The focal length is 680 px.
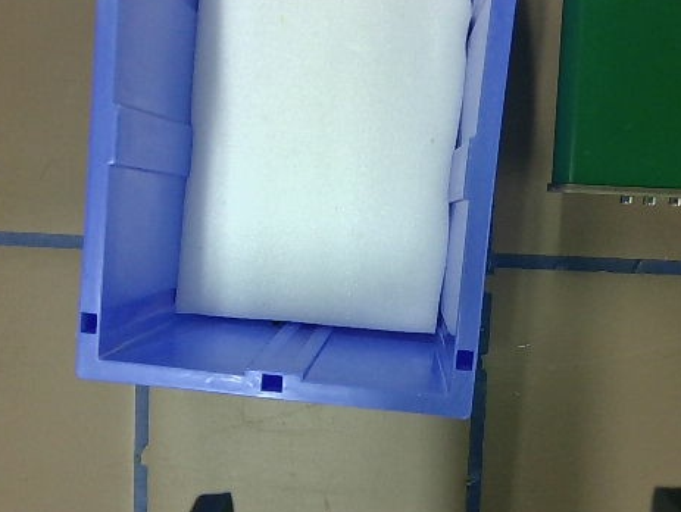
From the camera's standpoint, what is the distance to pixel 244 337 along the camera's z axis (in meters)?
0.417

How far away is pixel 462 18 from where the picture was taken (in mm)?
416

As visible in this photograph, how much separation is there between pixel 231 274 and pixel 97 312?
0.108m

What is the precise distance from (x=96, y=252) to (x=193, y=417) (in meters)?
0.185

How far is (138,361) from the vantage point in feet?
1.153

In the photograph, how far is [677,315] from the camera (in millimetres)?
447

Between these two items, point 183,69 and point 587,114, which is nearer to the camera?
point 587,114

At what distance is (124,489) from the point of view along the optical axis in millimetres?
501

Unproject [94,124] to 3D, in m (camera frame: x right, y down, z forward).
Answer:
(-0.120, -0.064, 0.343)

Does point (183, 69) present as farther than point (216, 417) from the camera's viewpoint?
No

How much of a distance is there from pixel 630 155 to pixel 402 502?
0.281m

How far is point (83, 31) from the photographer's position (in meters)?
0.477

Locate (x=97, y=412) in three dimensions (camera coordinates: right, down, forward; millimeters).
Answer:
(-173, 112, 498)

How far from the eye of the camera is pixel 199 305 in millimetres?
445

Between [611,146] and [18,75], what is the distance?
1.292 ft

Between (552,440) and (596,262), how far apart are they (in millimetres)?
127

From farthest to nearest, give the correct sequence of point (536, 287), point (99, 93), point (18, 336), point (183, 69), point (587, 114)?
point (18, 336) → point (536, 287) → point (183, 69) → point (587, 114) → point (99, 93)

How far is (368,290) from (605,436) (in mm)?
196

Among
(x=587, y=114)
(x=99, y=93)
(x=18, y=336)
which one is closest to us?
(x=99, y=93)

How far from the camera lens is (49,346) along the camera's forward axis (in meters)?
0.498

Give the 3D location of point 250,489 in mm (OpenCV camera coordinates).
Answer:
(-64, 167, 490)

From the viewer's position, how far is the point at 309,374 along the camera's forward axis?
349 mm

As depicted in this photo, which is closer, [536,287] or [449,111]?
[449,111]
